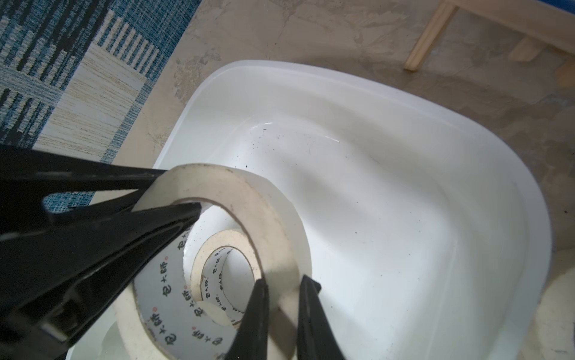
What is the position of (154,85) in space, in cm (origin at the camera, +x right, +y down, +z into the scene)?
(-29.8, -19.8, 46.4)

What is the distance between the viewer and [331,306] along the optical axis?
0.730 ft

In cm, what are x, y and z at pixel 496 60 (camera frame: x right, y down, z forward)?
(21.7, -11.2, 20.6)

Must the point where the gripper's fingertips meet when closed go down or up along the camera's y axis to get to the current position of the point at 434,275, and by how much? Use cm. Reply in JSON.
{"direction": "down", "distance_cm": 3.5}

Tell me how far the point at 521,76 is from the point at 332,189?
0.680ft

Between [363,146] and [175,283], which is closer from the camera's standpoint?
[175,283]

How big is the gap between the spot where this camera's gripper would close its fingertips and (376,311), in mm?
162

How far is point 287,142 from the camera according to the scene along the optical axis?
28.6cm

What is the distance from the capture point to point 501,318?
109 mm

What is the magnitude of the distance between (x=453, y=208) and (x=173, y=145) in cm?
30.8

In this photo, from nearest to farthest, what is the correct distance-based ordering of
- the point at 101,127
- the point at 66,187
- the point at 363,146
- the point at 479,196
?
the point at 66,187
the point at 479,196
the point at 363,146
the point at 101,127

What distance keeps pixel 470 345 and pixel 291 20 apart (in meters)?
0.407

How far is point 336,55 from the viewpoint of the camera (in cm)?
28.3

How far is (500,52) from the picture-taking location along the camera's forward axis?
206 millimetres

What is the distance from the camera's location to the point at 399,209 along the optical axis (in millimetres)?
213

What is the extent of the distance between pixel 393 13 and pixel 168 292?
1.198 feet

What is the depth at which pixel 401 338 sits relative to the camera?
0.631 ft

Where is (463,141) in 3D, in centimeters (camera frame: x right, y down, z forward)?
(11.8, -2.3, 13.2)

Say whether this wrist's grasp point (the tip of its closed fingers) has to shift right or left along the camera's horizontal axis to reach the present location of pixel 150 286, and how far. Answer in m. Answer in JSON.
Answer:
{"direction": "left", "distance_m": 0.073}

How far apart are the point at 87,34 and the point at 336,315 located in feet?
2.040

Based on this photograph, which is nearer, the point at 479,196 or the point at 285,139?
the point at 479,196

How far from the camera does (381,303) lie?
204 mm

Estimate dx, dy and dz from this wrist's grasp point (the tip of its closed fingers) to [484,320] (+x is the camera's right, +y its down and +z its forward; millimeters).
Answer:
(117, 27, 23)

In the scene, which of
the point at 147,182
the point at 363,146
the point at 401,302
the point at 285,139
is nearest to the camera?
the point at 147,182

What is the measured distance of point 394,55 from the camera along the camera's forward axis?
9.84 inches

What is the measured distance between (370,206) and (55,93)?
1.994 feet

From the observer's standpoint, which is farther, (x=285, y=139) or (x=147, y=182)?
(x=285, y=139)
